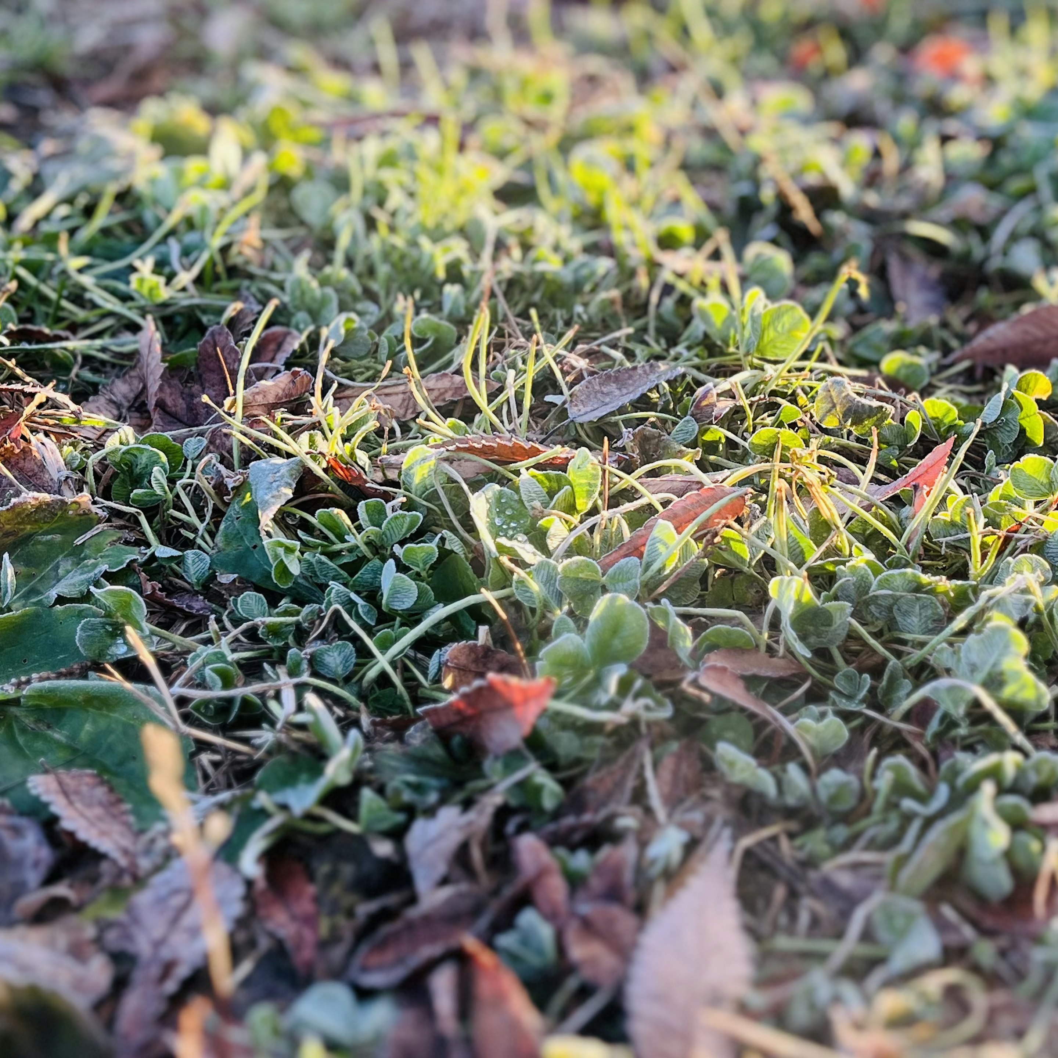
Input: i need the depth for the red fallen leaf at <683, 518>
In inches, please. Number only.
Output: 15.7
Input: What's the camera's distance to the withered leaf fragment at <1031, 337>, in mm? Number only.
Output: 490
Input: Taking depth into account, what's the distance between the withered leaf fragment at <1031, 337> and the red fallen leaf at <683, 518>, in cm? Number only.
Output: 13.9
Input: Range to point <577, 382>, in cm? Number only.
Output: 45.8
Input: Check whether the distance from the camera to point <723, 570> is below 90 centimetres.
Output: yes
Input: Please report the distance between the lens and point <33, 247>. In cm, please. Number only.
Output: 49.3
